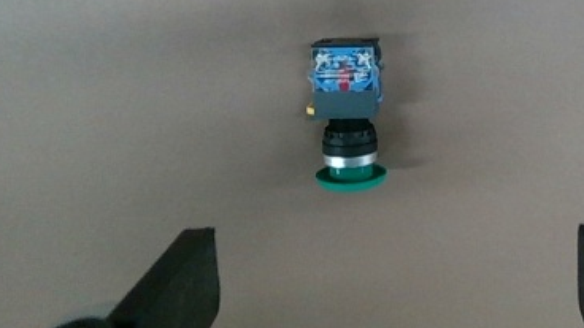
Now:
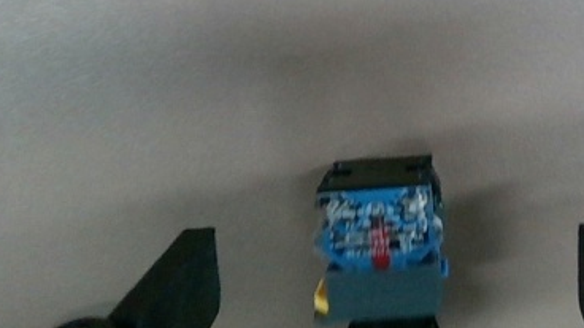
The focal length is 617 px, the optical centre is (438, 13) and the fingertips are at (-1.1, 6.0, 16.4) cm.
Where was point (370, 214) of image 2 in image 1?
[339, 60]
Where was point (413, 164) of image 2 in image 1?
[366, 39]
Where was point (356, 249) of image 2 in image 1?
[330, 79]
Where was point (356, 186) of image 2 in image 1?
[332, 45]
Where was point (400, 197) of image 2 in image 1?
[356, 52]
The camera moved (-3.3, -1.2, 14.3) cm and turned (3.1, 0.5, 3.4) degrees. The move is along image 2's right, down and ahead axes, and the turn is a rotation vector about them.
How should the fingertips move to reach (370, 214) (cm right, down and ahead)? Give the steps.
In image 1: (339, 60)
Lens distortion: small
With the camera's turn undone = (339, 60) rotated by (-3.1, -0.5, -3.4) degrees = (337, 100)
Parallax in y = 100 - 214 = -114 px
Pixels from centre = 100 - 13 = 87 px
Depth = (focal length · move down - pixels from centre · move ahead) / parallax = (617 · (-1.2) - 87 · 14.3) / (-114) = (-740.4 - 1244.1) / (-114) = -1984.5 / (-114) = 17.4 cm
Right of the camera = (x - centre x) · depth / focal length = (370 - 438) · 17.4 / 617 = -1.9 cm
Down from the camera = (y - centre y) · depth / focal length = (214 - 13) · 17.4 / 617 = 5.7 cm
Offset = (right, down, depth) - fingertips = (-1.9, 5.7, 17.4) - (-1.1, 6.0, 16.4) = (-0.8, -0.3, 1.0) cm
Is that point where the fingertips would close? maybe
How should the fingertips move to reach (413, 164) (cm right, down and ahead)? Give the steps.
In image 1: (366, 39)
Lens distortion: small
With the camera's turn undone = (366, 39) rotated by (-3.1, -0.5, -3.4) degrees = (363, 77)
Parallax in y = 77 - 164 = -87 px
Pixels from centre = 77 - 13 = 64 px
Depth = (focal length · move down - pixels from centre · move ahead) / parallax = (617 · (-1.2) - 64 · 14.3) / (-87) = (-740.4 - 915.2) / (-87) = -1655.6 / (-87) = 19.0 cm
Right of the camera = (x - centre x) · depth / focal length = (413 - 438) · 19.0 / 617 = -0.8 cm
Down from the camera = (y - centre y) · depth / focal length = (164 - 13) · 19.0 / 617 = 4.6 cm
Offset = (right, down, depth) - fingertips = (-0.8, 4.6, 19.0) - (-1.1, 6.0, 16.4) = (0.3, -1.4, 2.6) cm
Is that point where the fingertips would close? no
